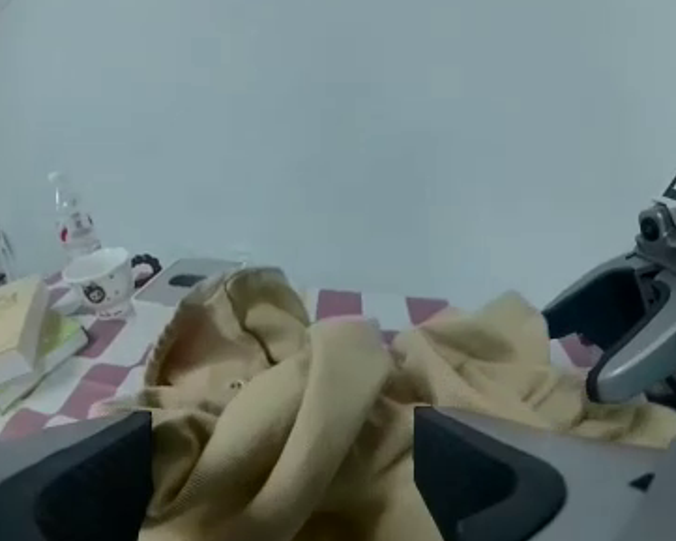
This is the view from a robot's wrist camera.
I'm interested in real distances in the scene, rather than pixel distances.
Input: Please give distance of point x=435, y=122 from point x=324, y=135. Round it.
Output: 20 cm
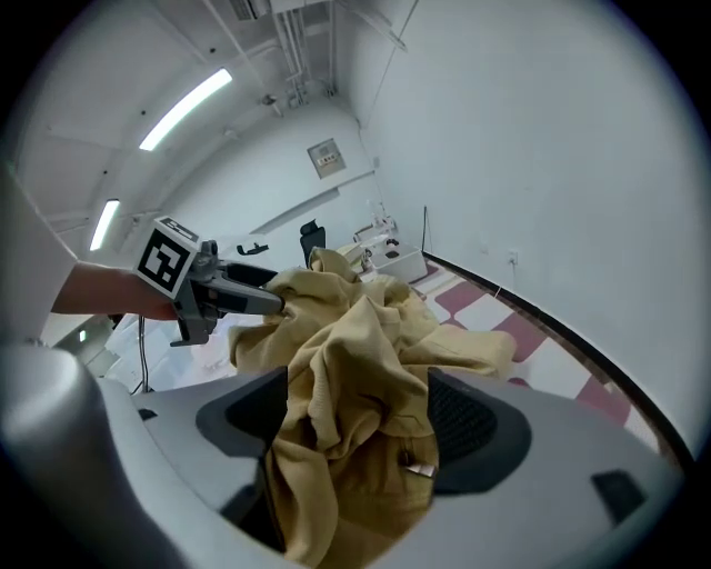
Input: Please give distance of point x=256, y=171 from point x=197, y=285. Round it.
Output: 316 cm
